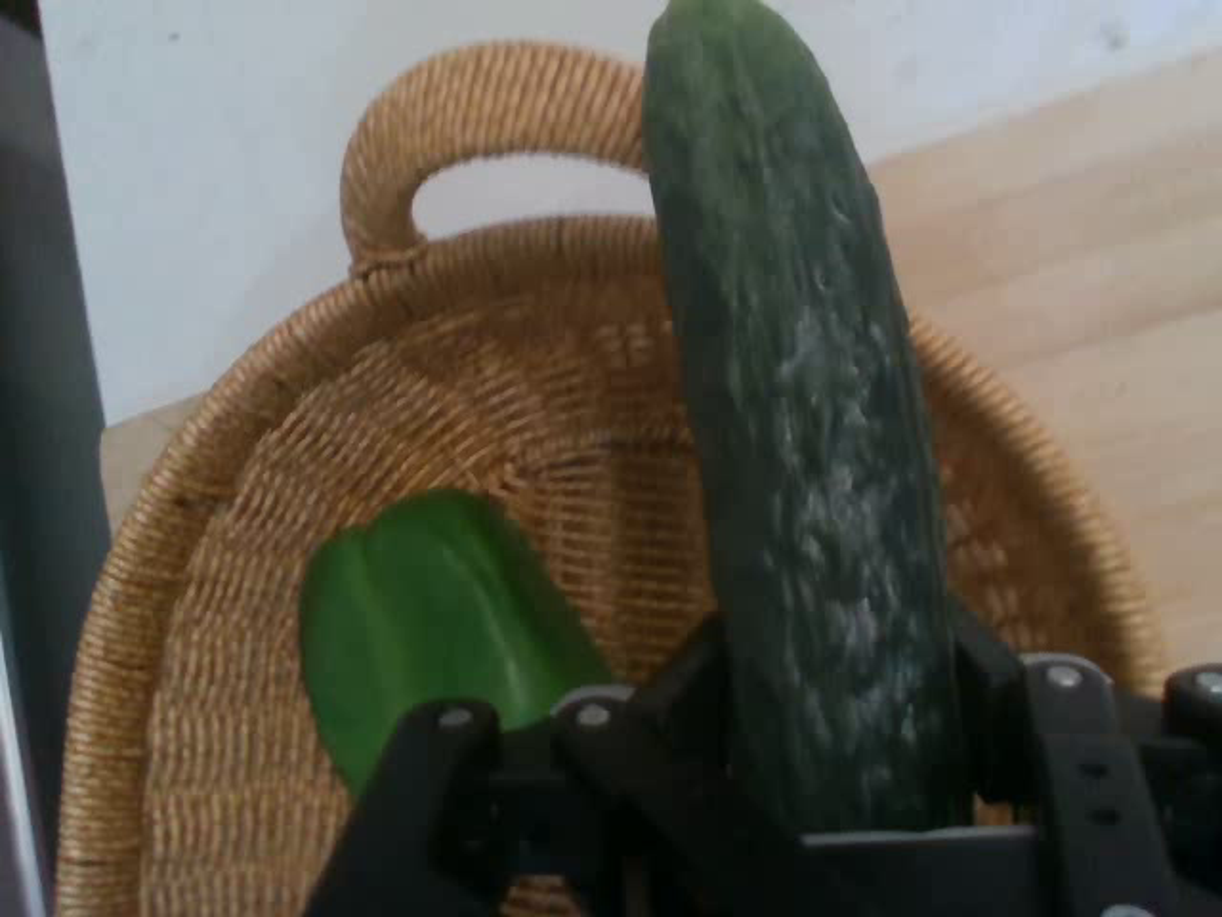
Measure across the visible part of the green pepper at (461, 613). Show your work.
True span ≈ 7.1 cm
Edges: (308, 690), (547, 571)
Span in pixels = √((547 − 308)² + (690 − 571)²) = 267 px
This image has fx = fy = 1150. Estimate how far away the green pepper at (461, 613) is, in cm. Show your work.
Depth = focal length × true span / span in pixels = 1150 × 7.1 / 267 = 30.6 cm
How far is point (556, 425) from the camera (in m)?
0.332
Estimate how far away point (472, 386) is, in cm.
32.9
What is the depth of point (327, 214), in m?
0.371
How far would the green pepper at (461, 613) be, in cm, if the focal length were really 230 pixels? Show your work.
Depth = focal length × true span / span in pixels = 230 × 7.1 / 267 = 6.1 cm
